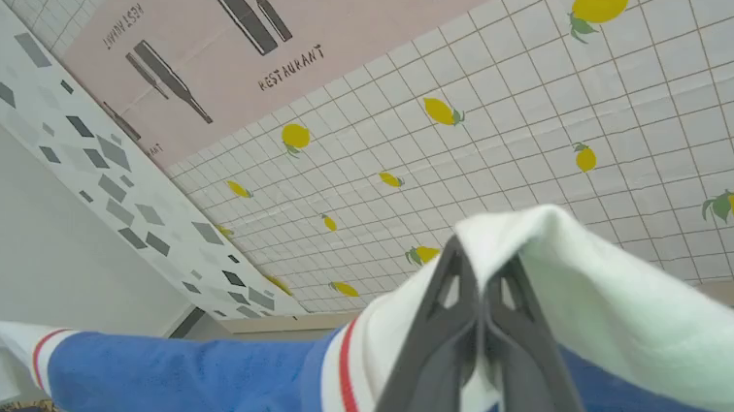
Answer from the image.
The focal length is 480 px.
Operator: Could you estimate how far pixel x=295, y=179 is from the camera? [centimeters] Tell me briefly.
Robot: The camera sees pixel x=295, y=179 at a depth of 103.0 cm.
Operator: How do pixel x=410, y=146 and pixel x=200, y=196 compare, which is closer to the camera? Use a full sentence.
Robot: Out of pixel x=410, y=146 and pixel x=200, y=196, closest to the camera is pixel x=410, y=146.
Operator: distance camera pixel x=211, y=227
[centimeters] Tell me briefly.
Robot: The scene depth at pixel x=211, y=227 is 134.0 cm.
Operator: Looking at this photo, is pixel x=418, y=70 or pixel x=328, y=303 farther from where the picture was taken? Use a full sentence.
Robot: Of the two, pixel x=418, y=70 and pixel x=328, y=303, the farther is pixel x=328, y=303.
